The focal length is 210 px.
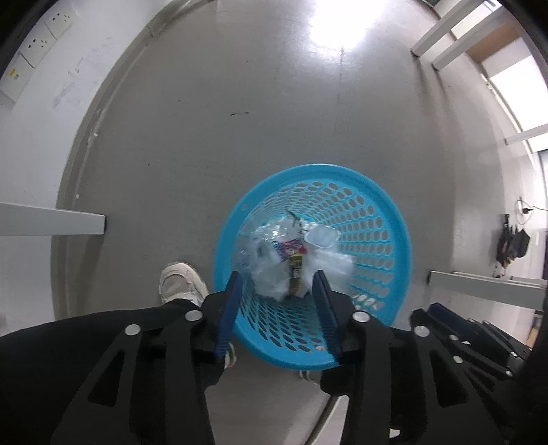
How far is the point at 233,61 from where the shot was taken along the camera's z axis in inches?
18.72

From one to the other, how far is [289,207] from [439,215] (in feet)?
1.829

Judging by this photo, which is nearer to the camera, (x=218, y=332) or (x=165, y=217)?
(x=218, y=332)

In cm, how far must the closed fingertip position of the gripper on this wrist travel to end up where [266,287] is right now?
25.5

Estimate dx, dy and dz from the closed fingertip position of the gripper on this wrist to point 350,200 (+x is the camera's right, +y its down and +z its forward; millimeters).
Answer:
(111, -75, 167)

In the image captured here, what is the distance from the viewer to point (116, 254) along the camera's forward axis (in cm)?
41.7

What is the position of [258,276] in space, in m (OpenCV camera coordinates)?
(-0.033, 0.089, 0.371)

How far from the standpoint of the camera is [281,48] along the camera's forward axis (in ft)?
1.634

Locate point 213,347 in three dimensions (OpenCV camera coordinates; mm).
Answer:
(-23, 44, 65)

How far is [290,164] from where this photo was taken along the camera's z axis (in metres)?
0.489

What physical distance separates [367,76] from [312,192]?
1.916ft

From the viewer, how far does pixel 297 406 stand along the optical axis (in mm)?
468

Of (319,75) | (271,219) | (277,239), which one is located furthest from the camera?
(319,75)

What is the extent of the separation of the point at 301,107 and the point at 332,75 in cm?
19.0

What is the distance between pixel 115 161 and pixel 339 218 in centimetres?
57.1

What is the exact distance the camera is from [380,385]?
4.3 centimetres

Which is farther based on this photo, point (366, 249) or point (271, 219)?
point (271, 219)

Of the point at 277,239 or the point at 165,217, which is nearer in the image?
the point at 277,239

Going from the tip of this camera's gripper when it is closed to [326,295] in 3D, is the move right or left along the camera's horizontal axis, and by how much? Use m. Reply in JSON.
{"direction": "right", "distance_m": 0.024}

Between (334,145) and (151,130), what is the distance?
487 millimetres

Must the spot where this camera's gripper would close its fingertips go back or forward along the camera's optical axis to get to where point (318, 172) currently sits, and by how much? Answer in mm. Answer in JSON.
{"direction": "forward", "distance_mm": 121}

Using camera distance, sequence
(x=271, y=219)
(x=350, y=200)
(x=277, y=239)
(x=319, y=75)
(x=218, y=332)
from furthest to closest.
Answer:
(x=319, y=75) > (x=271, y=219) > (x=277, y=239) > (x=350, y=200) > (x=218, y=332)

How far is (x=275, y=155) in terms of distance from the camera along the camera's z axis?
0.485 meters

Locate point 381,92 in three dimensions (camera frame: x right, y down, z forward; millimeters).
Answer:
(356, -457, 544)

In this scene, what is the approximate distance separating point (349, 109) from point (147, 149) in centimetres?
56.7

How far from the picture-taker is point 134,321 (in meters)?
0.069

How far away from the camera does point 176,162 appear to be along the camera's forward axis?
450 millimetres
